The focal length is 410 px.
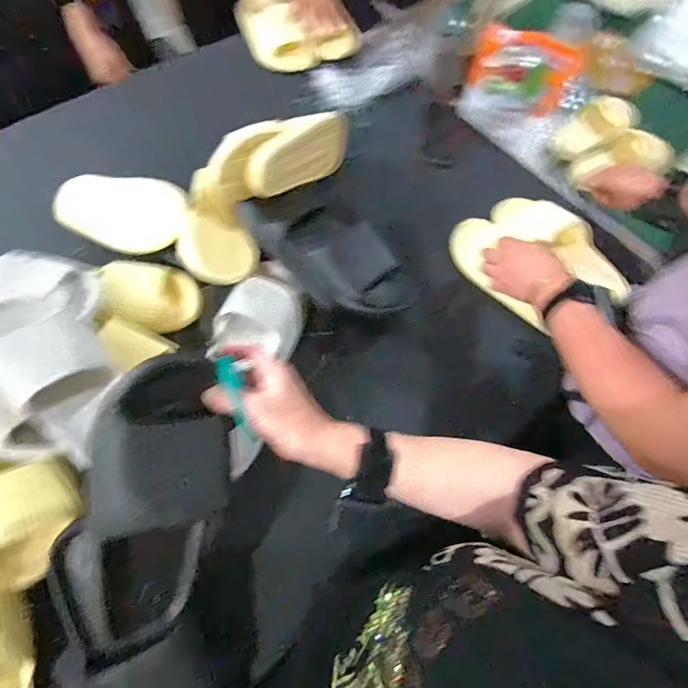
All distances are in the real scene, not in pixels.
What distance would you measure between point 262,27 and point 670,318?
0.96 metres

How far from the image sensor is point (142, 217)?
2.060 ft

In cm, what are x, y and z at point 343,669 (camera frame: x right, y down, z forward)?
(-0.1, 24.4, 30.7)

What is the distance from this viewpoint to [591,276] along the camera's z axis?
687mm

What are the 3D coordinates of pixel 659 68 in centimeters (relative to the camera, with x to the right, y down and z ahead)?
(94.5, -82.7, 122.6)

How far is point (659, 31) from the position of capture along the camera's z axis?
116.8cm

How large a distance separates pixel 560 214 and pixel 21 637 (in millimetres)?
927

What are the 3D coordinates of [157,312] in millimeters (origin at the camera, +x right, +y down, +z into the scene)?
(-269, -45, 590)

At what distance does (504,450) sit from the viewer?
0.38m

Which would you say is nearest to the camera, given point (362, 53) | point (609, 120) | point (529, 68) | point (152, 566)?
point (152, 566)

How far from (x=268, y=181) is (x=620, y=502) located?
56.4 centimetres

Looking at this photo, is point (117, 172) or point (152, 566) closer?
point (152, 566)

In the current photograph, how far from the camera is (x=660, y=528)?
213mm

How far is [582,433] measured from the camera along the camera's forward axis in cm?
54.9

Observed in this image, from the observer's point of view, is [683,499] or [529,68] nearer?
[683,499]

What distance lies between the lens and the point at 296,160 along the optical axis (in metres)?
0.64

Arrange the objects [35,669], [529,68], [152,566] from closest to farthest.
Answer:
[152,566] → [35,669] → [529,68]

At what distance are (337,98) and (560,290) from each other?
2.060 ft

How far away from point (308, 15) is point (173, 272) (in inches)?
26.72

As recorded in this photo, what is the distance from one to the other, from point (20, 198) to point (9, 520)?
632 mm

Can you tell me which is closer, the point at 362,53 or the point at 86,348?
the point at 86,348

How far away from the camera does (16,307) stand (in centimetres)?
48.6

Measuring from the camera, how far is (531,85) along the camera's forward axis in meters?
0.79
